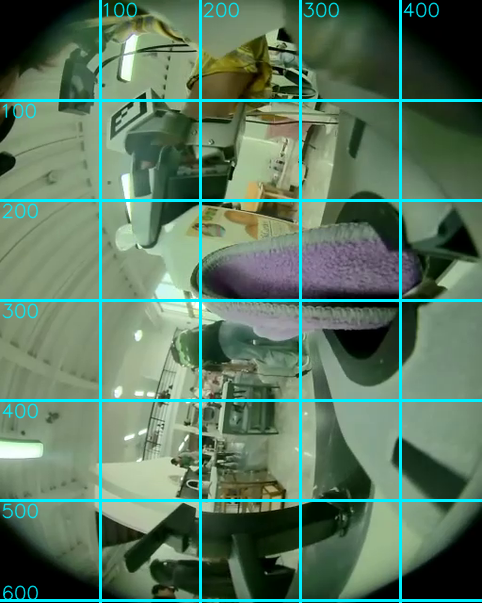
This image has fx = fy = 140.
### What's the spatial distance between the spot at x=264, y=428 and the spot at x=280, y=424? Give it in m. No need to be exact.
0.3

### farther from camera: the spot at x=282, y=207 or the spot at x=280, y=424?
spot at x=282, y=207

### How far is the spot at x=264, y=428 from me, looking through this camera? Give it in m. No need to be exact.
1.6

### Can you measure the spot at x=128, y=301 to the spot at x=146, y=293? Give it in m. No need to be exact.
0.4

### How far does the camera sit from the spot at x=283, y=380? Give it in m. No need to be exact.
1.7

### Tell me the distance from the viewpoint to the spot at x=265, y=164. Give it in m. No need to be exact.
2.4

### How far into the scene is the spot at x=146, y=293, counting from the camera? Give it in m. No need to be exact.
2.7

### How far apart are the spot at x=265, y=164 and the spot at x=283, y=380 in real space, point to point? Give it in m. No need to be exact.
4.1

